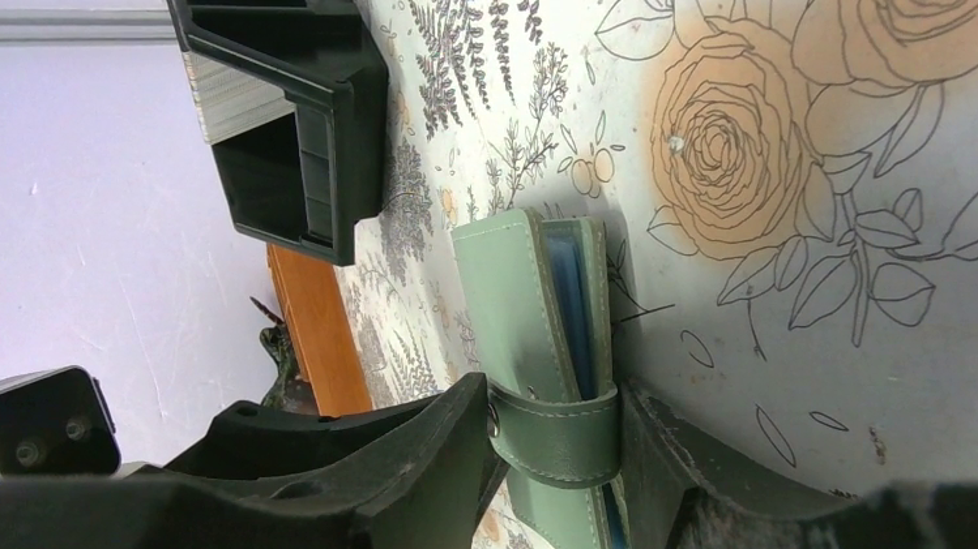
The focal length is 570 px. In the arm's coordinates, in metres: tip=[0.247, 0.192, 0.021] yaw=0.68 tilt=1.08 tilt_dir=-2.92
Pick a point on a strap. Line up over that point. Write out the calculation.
Strap: at (555, 442)
Where the gripper would land: (552, 388)
Error right in the picture ≈ 0.009 m
Error up in the picture ≈ -0.009 m
Picture right, in the arm's axes = (cos(yaw), sin(yaw)) = (cos(0.68), sin(0.68)) = (0.778, 0.629)
Picture up, in the arm's axes = (-sin(yaw), cos(yaw)) = (-0.629, 0.778)
Move = error right · picture right + error up · picture up = 0.009 · (0.778, 0.629) + (-0.009) · (-0.629, 0.778) = (0.013, -0.001) m
Goal = tip + move = (0.247, 0.192) + (0.013, -0.001) = (0.260, 0.191) m
Distance to move = √(0.013² + (-0.001)²) = 0.013 m
Already lined up (within 0.02 m)? 0.013 < 0.02, so yes
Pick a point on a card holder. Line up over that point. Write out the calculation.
Card holder: at (532, 260)
Where the gripper would land: (552, 388)
Error right in the picture ≈ -0.008 m
Error up in the picture ≈ 0.033 m
Picture right, in the arm's axes = (cos(yaw), sin(yaw)) = (cos(0.68), sin(0.68)) = (0.778, 0.629)
Picture up, in the arm's axes = (-sin(yaw), cos(yaw)) = (-0.629, 0.778)
Move = error right · picture right + error up · picture up = -0.008 · (0.778, 0.629) + 0.033 · (-0.629, 0.778) = (-0.027, 0.021) m
Goal = tip + move = (0.247, 0.192) + (-0.027, 0.021) = (0.220, 0.213) m
Distance to move = √((-0.027)² + 0.021²) = 0.034 m
Already lined up (within 0.02 m)? 0.034 ≥ 0.02, so no
